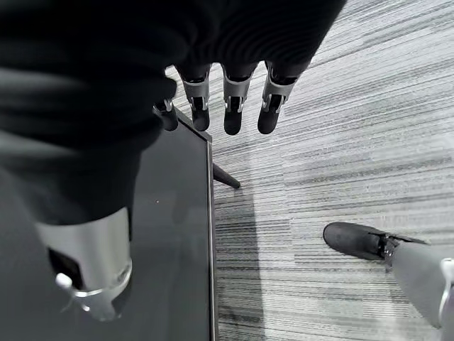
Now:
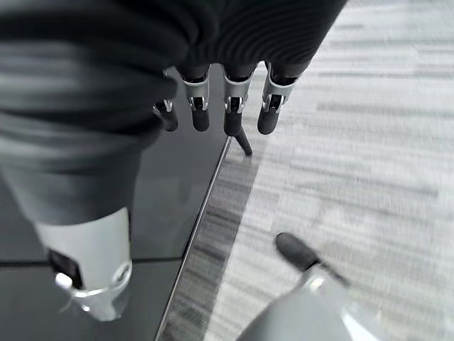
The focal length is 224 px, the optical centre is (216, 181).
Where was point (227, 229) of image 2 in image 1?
[248, 280]
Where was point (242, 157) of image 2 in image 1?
[231, 192]
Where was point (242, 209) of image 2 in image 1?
[255, 250]
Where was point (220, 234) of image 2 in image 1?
[243, 289]
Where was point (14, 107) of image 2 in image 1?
on the gripper
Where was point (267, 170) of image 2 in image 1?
[263, 196]
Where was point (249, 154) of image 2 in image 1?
[238, 187]
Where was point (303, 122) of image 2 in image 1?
[279, 133]
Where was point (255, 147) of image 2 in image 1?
[240, 177]
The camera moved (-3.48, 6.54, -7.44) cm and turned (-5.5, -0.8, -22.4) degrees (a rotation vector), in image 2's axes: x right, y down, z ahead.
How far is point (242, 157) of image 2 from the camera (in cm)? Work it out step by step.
Match in image 1: (231, 192)
Lens distortion: small
Without the rotation = (231, 192) rotated by (5.5, 0.8, 22.4) degrees = (233, 177)
Disparity in y = 177 - 157 = 20 px
Pixels from centre = 177 - 181 = -4 px
Depth = (focal length * move down - pixels from centre * move ahead) / disparity = (224 * 6.54 - (-4) * (-7.44)) / 20 = (1464.96 - 29.76) / 20 = 1435.2 / 20 = 71.8 cm
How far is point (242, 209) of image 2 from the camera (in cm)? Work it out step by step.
Match in image 1: (255, 250)
Lens distortion: small
Without the rotation = (255, 250) rotated by (5.5, 0.8, 22.4) degrees = (233, 238)
Disparity in y = 238 - 209 = 29 px
Pixels from centre = 238 - 181 = 57 px
Depth = (focal length * move down - pixels from centre * move ahead) / disparity = (224 * 6.54 - 57 * (-7.44)) / 29 = (1464.96 - (-424.08)) / 29 = 1889.04 / 29 = 65.1 cm
